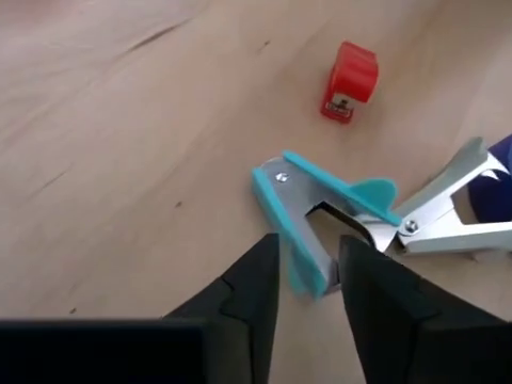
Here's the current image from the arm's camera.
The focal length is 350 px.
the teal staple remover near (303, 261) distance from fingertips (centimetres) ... 0.7
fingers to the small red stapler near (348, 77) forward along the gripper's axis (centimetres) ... 6.2
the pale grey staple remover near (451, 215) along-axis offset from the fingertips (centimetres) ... 3.0
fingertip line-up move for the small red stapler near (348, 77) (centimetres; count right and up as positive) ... [1.9, 4.9]
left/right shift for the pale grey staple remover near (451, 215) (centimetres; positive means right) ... 5.8
